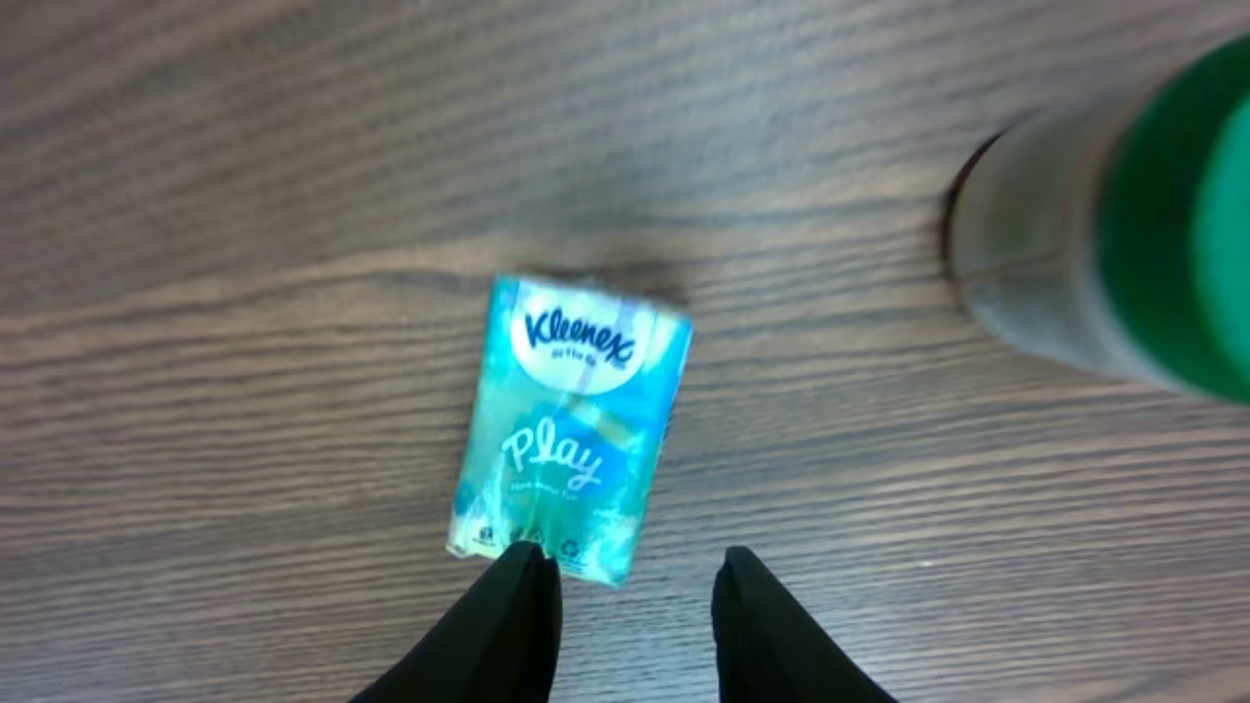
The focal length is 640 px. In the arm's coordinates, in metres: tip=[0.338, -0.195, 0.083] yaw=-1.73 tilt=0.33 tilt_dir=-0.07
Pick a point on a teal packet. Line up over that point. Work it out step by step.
Teal packet: pixel (583, 358)
Going straight down, the gripper lands at: (630, 454)
Error right in the picture ≈ -0.012 m
Error up in the picture ≈ 0.024 m
Picture right, in the arm's axes = (cos(yaw), sin(yaw)) = (cos(-1.73), sin(-1.73)) = (-0.159, -0.987)
Picture up, in the arm's axes = (-sin(yaw), cos(yaw)) = (0.987, -0.159)
Move = error right · picture right + error up · picture up = -0.012 · (-0.159, -0.987) + 0.024 · (0.987, -0.159) = (0.026, 0.008) m
Goal = tip + move = (0.338, -0.195) + (0.026, 0.008) = (0.364, -0.187) m
Distance to move = √(0.026² + 0.008²) = 0.027 m
Lined up before moving (within 0.02 m)? 0.027 ≥ 0.02, so no
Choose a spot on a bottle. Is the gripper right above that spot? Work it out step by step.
Bottle: pixel (1100, 225)
Going straight down, the gripper lands at: (630, 454)
Error right in the picture ≈ 0.084 m
Error up in the picture ≈ 0.055 m
Picture right, in the arm's axes = (cos(yaw), sin(yaw)) = (cos(-1.73), sin(-1.73)) = (-0.159, -0.987)
Picture up, in the arm's axes = (-sin(yaw), cos(yaw)) = (0.987, -0.159)
Move = error right · picture right + error up · picture up = 0.084 · (-0.159, -0.987) + 0.055 · (0.987, -0.159) = (0.041, -0.092) m
Goal = tip + move = (0.338, -0.195) + (0.041, -0.092) = (0.379, -0.287) m
Distance to move = √(0.041² + (-0.092)²) = 0.101 m
Lined up (within 0.02 m)? 0.101 ≥ 0.02, so no
